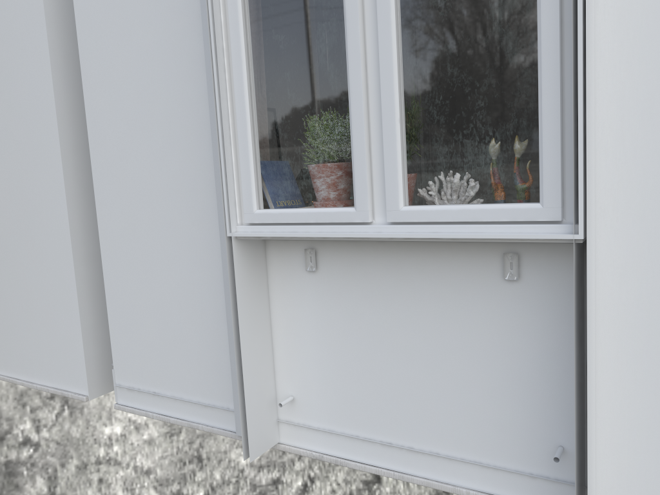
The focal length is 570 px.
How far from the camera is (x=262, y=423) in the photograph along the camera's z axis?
2031mm

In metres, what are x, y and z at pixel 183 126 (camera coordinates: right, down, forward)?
(-0.55, -0.45, 2.16)

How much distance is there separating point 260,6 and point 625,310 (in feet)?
4.45

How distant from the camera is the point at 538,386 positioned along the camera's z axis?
1596 mm

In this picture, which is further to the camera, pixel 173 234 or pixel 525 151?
pixel 173 234

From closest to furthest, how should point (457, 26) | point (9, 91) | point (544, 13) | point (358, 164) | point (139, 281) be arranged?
1. point (544, 13)
2. point (457, 26)
3. point (358, 164)
4. point (139, 281)
5. point (9, 91)

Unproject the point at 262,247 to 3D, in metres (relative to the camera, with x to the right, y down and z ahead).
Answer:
(-0.24, 0.01, 2.02)

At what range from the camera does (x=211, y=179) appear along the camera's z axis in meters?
2.12

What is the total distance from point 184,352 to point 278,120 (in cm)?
108

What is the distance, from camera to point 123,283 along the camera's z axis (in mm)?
2468

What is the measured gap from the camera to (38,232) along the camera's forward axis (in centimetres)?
274

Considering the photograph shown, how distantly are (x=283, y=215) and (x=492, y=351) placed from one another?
750 millimetres

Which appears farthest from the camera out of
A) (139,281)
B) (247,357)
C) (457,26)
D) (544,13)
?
(139,281)

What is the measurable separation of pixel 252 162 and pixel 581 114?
989 mm

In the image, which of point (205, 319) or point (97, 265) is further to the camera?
point (97, 265)

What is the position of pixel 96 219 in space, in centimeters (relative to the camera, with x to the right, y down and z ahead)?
(-112, -12, 273)

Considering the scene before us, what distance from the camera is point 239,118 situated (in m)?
1.84

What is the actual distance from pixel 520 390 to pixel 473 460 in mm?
280

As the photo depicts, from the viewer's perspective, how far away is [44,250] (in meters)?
2.74

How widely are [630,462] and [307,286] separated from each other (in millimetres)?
1068

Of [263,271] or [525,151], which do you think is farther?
[263,271]

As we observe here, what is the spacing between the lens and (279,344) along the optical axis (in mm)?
2061

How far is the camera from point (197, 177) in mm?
2158
